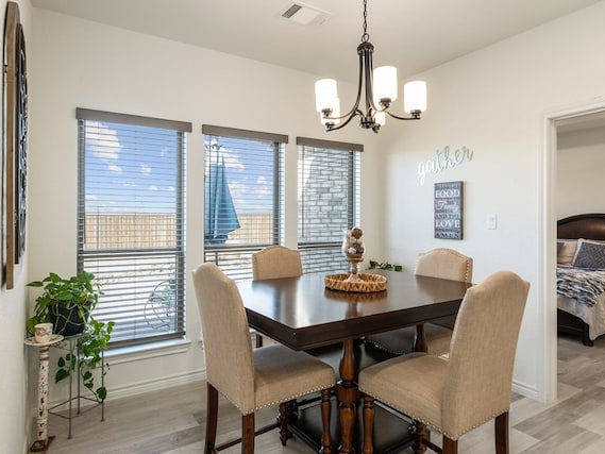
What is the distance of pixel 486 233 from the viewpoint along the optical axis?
3287mm

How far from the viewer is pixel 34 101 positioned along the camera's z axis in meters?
2.58

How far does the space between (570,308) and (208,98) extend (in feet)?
13.8

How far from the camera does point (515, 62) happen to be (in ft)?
10.0

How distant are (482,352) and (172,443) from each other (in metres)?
1.78

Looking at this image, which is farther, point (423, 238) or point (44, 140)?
point (423, 238)

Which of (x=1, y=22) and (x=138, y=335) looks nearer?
(x=1, y=22)

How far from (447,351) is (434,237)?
4.70ft

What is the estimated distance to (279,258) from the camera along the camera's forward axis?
296cm

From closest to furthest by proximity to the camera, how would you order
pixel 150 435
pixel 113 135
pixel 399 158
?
pixel 150 435 < pixel 113 135 < pixel 399 158

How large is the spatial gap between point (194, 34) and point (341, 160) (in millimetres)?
1813

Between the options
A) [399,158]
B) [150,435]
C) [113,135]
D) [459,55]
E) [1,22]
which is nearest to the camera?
[1,22]

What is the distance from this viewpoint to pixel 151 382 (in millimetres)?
2972

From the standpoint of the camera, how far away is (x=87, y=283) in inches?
96.4

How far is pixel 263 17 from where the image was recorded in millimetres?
2727

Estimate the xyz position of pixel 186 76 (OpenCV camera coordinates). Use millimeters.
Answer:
(-924, -1203, 3139)

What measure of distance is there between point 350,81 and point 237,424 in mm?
3241

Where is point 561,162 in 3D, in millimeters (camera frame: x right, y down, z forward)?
(3988, -997, 6142)

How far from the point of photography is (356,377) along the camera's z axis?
6.21 feet

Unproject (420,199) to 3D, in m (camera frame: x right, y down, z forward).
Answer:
(1.15, -0.27, 3.87)

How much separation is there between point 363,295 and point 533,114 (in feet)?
6.58

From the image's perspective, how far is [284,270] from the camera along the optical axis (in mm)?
2971

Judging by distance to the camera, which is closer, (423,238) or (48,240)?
(48,240)
